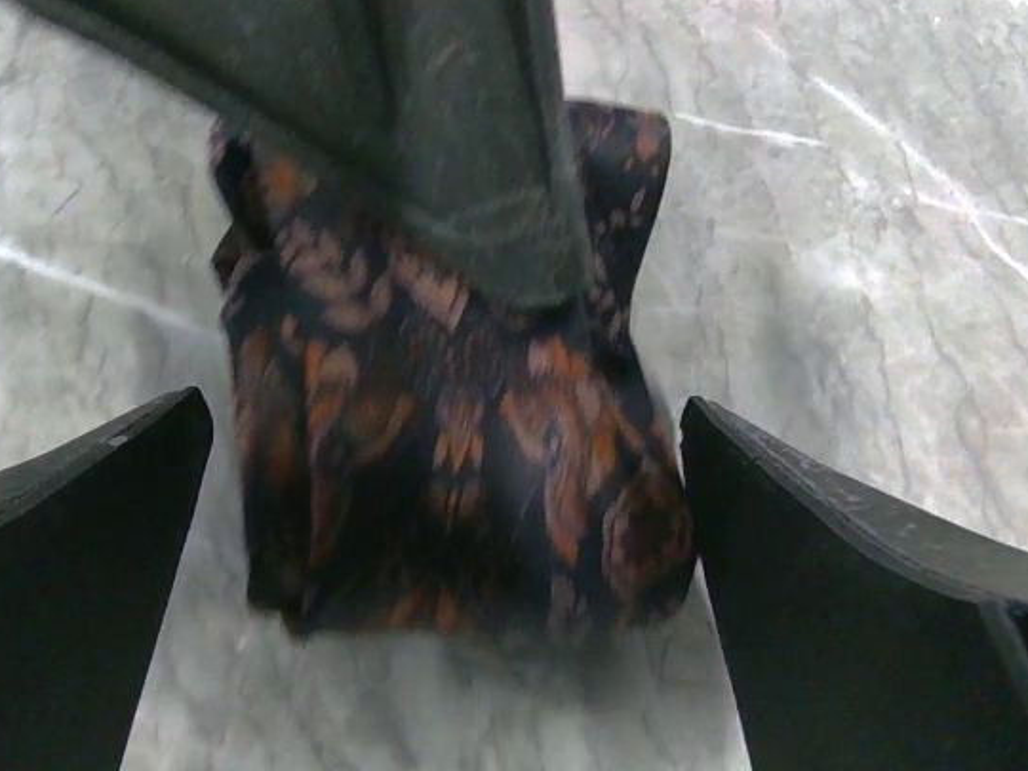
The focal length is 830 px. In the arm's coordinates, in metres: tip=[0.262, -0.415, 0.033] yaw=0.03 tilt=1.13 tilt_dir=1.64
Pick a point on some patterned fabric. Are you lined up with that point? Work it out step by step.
Patterned fabric: at (463, 495)
Spot straight below the gripper: (442, 415)
Gap right in the picture: about 0.007 m
Gap up in the picture: about -0.015 m
Picture right, in the arm's axes = (cos(yaw), sin(yaw)) = (cos(0.03), sin(0.03)) = (1.000, 0.030)
Picture up, in the arm's axes = (-sin(yaw), cos(yaw)) = (-0.030, 1.000)
Move = gap right * picture right + gap up * picture up = 0.007 * (1.000, 0.030) + (-0.015) * (-0.030, 1.000) = (0.007, -0.015) m
Goal = tip + move = (0.262, -0.415) + (0.007, -0.015) = (0.269, -0.430) m
Distance to move = sqrt(0.007^2 + (-0.015)^2) = 0.017 m
Lined up (within 0.02 m)? 0.017 < 0.02, so yes
